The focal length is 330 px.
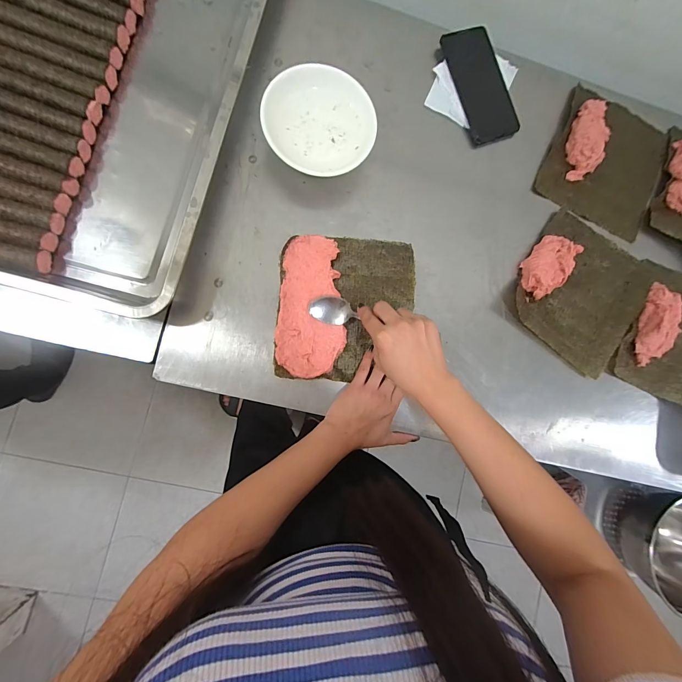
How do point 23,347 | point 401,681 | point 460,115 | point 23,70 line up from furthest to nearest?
point 23,347 > point 460,115 > point 23,70 > point 401,681

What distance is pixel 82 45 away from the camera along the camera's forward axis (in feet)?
1.331

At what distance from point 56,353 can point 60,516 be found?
1.752 ft

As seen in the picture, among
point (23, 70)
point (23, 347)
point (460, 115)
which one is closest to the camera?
point (23, 70)

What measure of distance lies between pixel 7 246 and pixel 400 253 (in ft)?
1.551

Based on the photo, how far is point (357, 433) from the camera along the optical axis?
421 millimetres

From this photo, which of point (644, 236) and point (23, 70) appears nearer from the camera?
point (23, 70)

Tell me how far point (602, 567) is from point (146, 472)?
123.7 centimetres

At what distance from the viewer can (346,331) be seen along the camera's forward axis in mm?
448

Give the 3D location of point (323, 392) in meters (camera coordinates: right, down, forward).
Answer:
(-0.024, 0.070, 0.449)

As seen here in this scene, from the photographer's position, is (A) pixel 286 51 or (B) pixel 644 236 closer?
(A) pixel 286 51

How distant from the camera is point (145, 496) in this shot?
3.671ft

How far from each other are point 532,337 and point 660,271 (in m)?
0.249

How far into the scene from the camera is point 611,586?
26.2 centimetres

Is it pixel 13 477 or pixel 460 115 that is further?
pixel 13 477

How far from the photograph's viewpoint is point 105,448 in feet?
3.617

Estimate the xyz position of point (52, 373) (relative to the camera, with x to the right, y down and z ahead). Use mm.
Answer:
(-919, 103, 1064)

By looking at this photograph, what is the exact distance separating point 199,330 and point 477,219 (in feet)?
1.399

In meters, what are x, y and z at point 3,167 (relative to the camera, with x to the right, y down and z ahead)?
(-0.387, -0.199, 0.383)

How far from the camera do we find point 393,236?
0.476 m

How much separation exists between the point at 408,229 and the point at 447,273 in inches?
3.39

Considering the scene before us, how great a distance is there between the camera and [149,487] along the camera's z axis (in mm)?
1124

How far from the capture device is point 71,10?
1.341 ft
